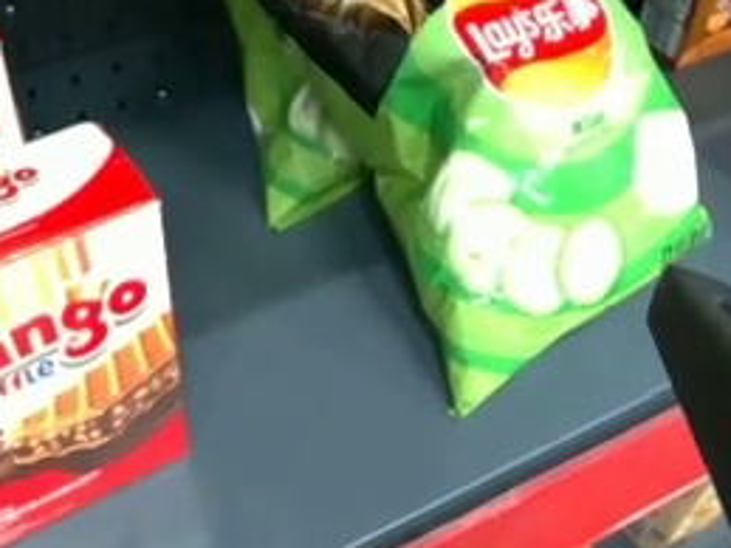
Pixel [55, 532] appears at a camera distance of 34.1 cm.
Pixel [712, 382] appears at a camera distance of 11.2 cm.
Pixel [184, 103] appears at a camera distance of 52.1 cm.
Pixel [74, 351] appears at a camera distance of 29.1 cm.
